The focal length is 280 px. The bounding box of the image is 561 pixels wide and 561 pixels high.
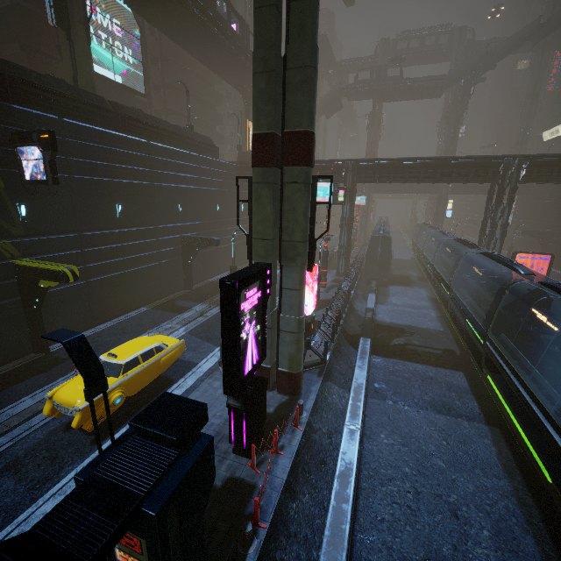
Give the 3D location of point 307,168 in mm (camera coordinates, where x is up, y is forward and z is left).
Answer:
(3776, 9477, -903)

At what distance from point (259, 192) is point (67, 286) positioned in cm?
1324

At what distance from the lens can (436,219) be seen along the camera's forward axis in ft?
173

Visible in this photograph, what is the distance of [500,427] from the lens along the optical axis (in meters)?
12.0

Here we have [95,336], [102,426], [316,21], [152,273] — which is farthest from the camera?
[152,273]

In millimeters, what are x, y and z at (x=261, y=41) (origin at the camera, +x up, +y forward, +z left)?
(7631, 8961, 602)

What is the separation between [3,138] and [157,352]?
11.9 m

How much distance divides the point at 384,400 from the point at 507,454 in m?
4.70

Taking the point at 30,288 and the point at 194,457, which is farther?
the point at 30,288

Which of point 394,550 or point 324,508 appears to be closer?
point 394,550

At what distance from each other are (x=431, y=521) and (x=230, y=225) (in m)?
29.2

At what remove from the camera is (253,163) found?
994 cm

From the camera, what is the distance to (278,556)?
7016mm

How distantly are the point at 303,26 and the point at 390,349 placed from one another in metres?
16.9

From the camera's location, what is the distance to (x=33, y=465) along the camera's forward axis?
8617 millimetres

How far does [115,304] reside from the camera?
19266 millimetres

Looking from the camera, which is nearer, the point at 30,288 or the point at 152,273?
the point at 30,288

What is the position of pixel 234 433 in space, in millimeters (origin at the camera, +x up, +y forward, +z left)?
(-4746, 8703, 1428)

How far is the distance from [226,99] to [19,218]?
49.8 metres

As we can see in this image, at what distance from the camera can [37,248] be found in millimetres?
14320

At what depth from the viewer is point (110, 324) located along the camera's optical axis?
1825 centimetres

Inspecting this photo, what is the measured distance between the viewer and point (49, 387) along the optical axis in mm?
12156

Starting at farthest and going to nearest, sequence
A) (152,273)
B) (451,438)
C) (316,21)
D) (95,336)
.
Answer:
1. (152,273)
2. (95,336)
3. (451,438)
4. (316,21)
